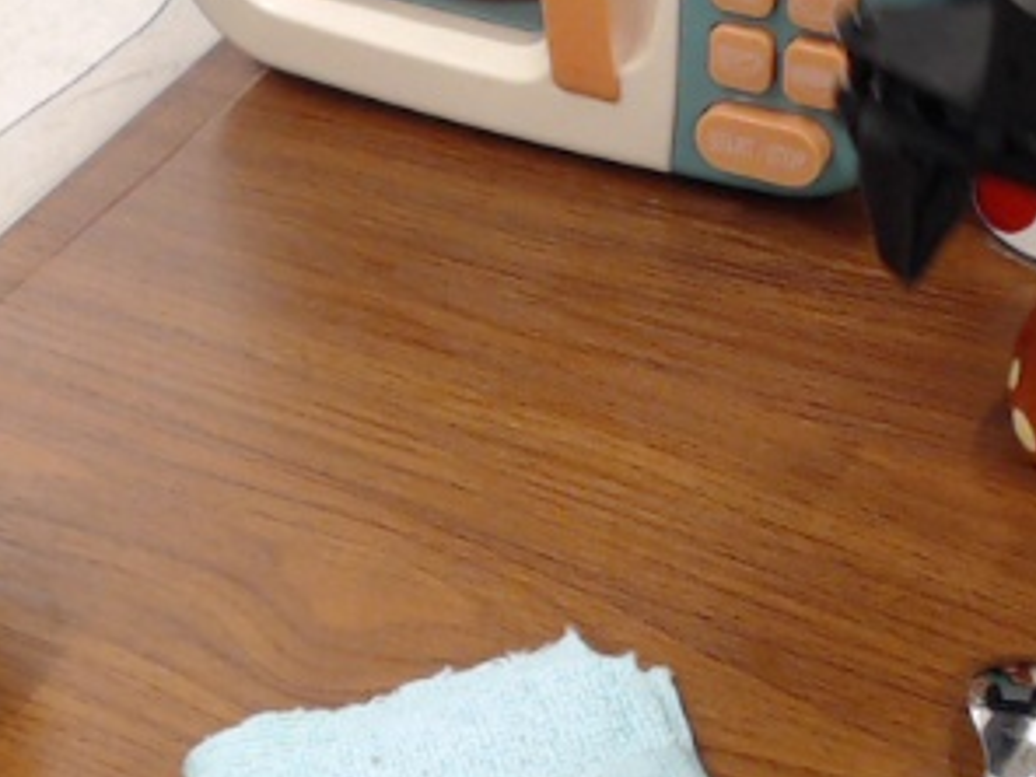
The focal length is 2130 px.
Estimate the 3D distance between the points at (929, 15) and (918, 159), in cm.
2.9
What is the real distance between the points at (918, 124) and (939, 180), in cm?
2.3
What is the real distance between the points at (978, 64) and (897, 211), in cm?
4.2
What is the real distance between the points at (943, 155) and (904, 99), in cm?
1.7
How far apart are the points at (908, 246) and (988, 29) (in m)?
0.06
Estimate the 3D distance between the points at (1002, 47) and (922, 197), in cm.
5.6
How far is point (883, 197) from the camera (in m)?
0.47
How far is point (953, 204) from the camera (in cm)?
49.4
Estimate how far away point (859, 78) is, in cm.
45.8
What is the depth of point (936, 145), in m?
0.46
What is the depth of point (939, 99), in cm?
45.7
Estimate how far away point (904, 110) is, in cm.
45.2
